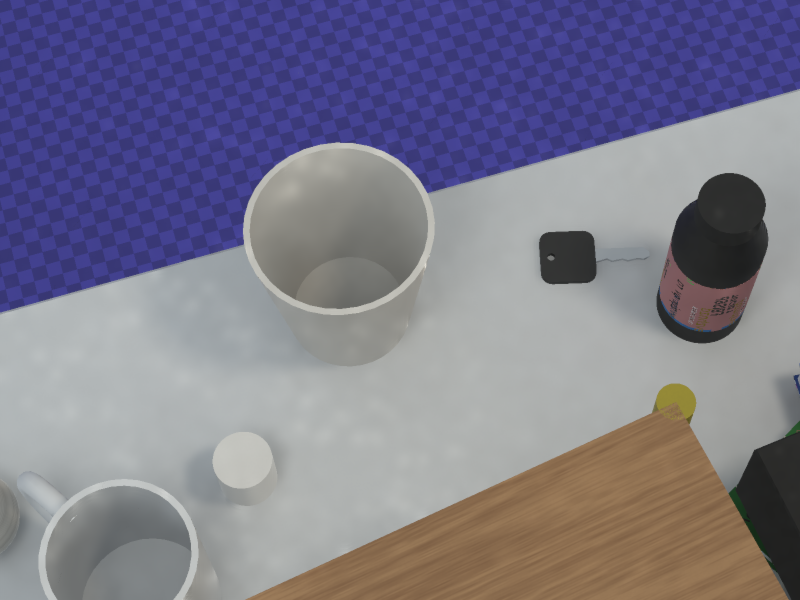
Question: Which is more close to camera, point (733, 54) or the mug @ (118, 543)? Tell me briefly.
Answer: The mug @ (118, 543) is the nearer one.

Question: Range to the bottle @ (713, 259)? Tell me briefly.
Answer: I'd say 80.2 cm.

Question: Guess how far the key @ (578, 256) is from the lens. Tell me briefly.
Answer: I'd estimate 89.7 cm.

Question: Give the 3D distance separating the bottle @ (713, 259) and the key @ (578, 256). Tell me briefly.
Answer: Approximately 10.8 cm.

